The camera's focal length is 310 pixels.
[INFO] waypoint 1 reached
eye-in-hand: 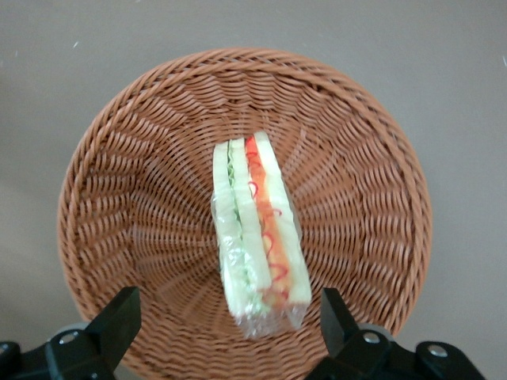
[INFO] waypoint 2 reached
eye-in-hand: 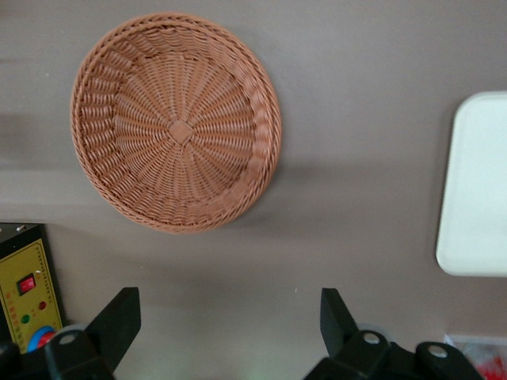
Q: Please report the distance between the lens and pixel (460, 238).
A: 0.463m
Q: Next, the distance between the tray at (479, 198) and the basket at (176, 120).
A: 0.458m
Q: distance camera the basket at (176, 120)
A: 0.456m
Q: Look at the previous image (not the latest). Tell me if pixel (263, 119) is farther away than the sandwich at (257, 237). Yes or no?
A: yes
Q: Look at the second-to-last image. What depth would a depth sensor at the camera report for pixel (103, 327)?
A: 0.113m
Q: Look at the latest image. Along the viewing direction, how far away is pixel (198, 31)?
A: 0.382m
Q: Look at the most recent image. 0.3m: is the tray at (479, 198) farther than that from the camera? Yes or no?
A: yes
